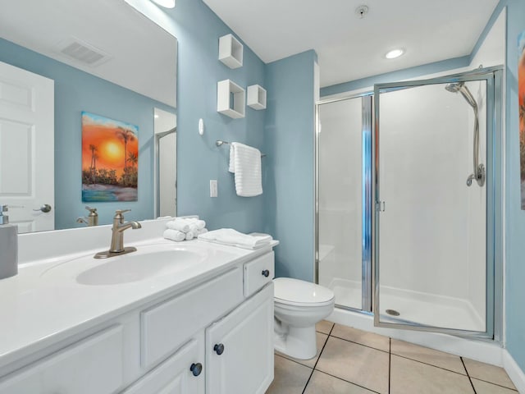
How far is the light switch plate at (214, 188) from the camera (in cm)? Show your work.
Opposite edges: (213, 179), (213, 197)
Real span ≈ 12.4 cm
Apparent span = 197 - 179 = 18 px
Focal length ≈ 240 px
Distance from the camera = focal length · real span / apparent span = 240 · 12.4 / 18 = 165.3 cm
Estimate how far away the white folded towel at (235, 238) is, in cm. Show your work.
Opposite edges: (203, 232), (270, 243)
Real span ≈ 32.0 cm
Apparent span = √((270 - 203)² + (243 - 232)²) = 68 px
Distance from the camera = focal length · real span / apparent span = 240 · 32.0 / 68 = 112.9 cm
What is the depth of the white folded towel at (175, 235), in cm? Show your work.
Opposite edges: (163, 233), (185, 237)
Real span ≈ 11.8 cm
Apparent span = √((185 - 163)² + (237 - 233)²) = 22 px
Distance from the camera = focal length · real span / apparent span = 240 · 11.8 / 22 = 128.7 cm
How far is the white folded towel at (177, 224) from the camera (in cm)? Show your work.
Opposite edges: (165, 224), (189, 229)
Real span ≈ 12.6 cm
Apparent span = √((189 - 165)² + (229 - 224)²) = 25 px
Distance from the camera = focal length · real span / apparent span = 240 · 12.6 / 25 = 121.0 cm
